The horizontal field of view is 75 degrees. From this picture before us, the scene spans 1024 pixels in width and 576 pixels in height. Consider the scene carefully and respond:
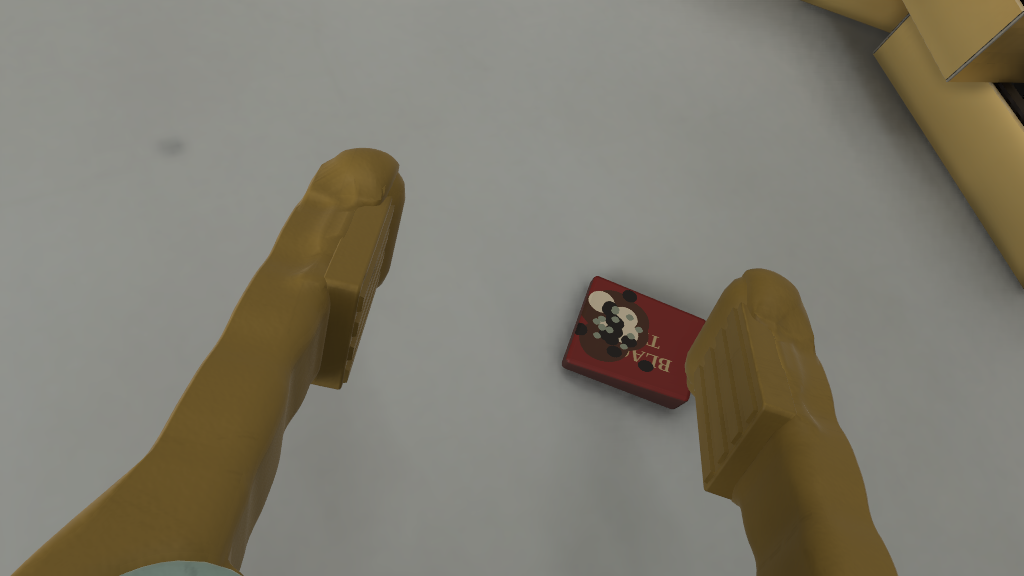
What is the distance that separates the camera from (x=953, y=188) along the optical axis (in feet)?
0.908

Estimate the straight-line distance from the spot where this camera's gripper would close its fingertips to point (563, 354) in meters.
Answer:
0.078

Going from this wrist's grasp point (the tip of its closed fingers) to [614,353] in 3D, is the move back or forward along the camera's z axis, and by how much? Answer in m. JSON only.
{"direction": "forward", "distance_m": 0.068}

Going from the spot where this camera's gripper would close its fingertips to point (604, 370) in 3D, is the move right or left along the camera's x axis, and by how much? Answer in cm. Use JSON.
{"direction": "right", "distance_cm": 1.9}

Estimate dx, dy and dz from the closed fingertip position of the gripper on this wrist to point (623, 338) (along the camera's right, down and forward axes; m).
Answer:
(0.026, 0.018, 0.071)

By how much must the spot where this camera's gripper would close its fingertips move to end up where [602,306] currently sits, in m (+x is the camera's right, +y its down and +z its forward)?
(0.020, 0.008, 0.076)

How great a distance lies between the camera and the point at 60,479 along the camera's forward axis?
0.167m

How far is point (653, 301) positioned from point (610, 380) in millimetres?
31

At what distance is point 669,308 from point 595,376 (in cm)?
3.4

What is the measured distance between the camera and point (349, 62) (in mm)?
240

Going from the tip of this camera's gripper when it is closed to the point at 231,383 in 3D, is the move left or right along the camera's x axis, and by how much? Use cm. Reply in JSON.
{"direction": "left", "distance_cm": 4.1}

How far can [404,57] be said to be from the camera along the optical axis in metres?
0.247

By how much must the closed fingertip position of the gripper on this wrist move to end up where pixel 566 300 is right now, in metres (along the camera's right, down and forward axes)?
(0.009, 0.007, 0.082)

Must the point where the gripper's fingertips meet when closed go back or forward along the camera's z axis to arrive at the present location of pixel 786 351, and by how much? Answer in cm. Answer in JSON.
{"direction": "back", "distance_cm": 1.9}

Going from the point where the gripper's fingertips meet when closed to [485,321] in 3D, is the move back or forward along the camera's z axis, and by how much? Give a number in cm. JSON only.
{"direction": "forward", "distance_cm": 7.3}

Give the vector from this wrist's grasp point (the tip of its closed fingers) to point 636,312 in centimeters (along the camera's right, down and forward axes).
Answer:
(3.1, 1.0, 7.6)

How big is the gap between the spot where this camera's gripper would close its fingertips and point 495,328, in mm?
76

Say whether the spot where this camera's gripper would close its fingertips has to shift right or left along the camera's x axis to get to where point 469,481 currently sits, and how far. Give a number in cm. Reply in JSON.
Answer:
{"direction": "left", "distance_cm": 2.1}

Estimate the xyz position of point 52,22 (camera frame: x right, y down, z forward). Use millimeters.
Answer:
(-154, -89, 222)

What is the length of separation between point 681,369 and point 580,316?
0.035m
